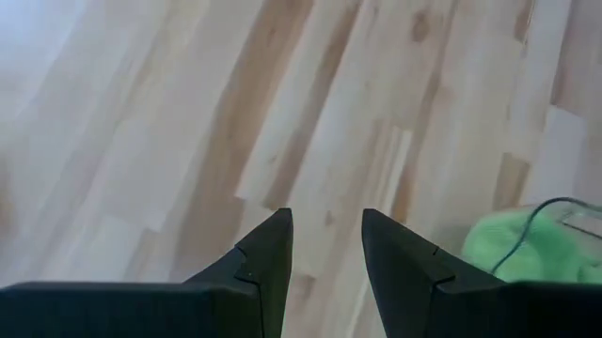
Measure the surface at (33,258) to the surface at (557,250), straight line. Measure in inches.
roughly 14.8 in
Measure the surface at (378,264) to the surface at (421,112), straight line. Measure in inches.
roughly 9.4 in
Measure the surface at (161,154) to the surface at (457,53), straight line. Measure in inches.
roughly 11.8 in
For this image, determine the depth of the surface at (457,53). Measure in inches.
roughly 12.2 in
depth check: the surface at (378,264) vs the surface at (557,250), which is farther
the surface at (557,250)
